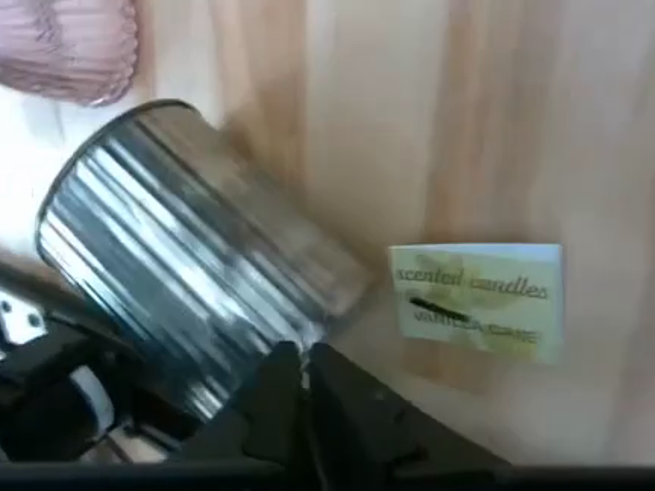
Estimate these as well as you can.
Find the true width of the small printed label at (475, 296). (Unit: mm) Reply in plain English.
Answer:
To fit around the small printed label at (475, 296), the fingers should spread 57 millimetres.
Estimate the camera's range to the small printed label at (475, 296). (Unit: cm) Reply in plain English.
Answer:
The small printed label at (475, 296) is at a depth of 17.9 centimetres.
